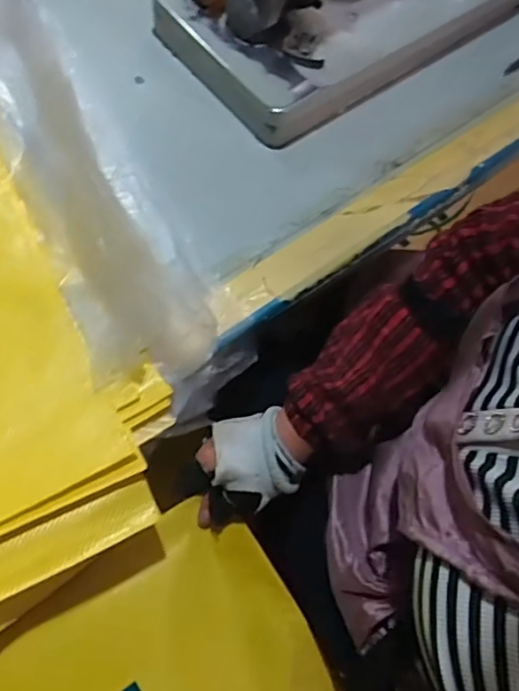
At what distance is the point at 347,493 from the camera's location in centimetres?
50.4

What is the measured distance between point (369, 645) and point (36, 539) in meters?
0.258

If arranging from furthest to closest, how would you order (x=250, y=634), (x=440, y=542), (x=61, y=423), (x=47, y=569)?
(x=250, y=634) > (x=61, y=423) > (x=47, y=569) > (x=440, y=542)

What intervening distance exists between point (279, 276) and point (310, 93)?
20.4 centimetres

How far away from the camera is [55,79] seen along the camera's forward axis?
598 millimetres

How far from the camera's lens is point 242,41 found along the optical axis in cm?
62.1

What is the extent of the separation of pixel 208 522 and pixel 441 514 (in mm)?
245

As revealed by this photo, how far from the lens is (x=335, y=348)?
48.1 centimetres

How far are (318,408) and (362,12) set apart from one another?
18.61 inches

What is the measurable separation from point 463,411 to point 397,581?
0.158m

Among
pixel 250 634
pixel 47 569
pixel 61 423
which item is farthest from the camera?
pixel 250 634

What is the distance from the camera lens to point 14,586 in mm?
417

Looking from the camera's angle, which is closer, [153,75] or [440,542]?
[440,542]

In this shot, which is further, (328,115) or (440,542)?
(328,115)

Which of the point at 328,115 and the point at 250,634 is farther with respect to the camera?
the point at 328,115

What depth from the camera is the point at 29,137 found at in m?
0.555

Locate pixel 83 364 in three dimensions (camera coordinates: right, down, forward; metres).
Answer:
(-0.149, 0.016, 0.488)

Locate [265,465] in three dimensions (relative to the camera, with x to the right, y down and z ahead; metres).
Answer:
(0.005, 0.098, 0.480)

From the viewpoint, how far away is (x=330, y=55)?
0.609 m

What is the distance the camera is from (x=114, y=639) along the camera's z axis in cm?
49.1

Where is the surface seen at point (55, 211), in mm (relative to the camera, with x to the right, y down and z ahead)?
(-186, -122, 516)

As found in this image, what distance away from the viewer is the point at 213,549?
52.4cm

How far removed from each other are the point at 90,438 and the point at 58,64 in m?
0.437
